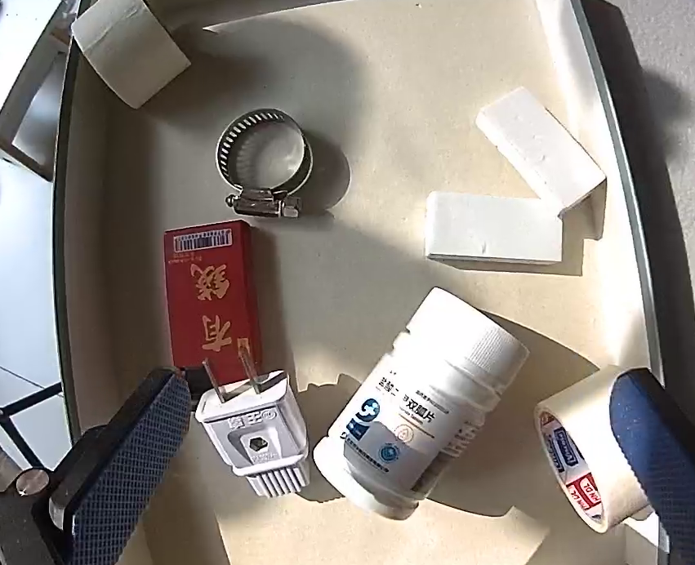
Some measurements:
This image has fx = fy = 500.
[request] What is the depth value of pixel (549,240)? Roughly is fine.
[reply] 17 cm
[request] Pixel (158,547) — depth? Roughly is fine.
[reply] 19 cm
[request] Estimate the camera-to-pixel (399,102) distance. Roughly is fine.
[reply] 19 cm
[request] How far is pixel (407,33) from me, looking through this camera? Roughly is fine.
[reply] 19 cm
